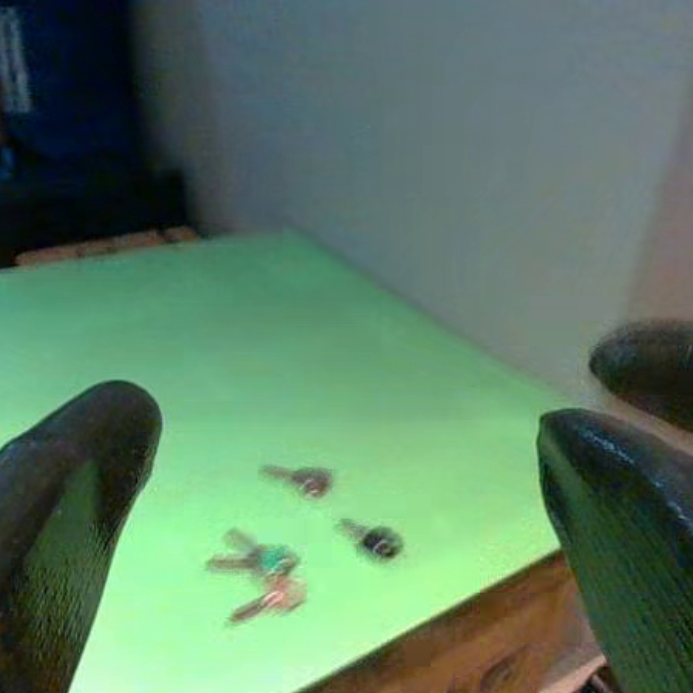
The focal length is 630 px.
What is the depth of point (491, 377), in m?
0.576
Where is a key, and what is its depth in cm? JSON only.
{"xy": [380, 540], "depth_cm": 40.6}
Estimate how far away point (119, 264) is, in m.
0.819
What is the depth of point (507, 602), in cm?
42.8
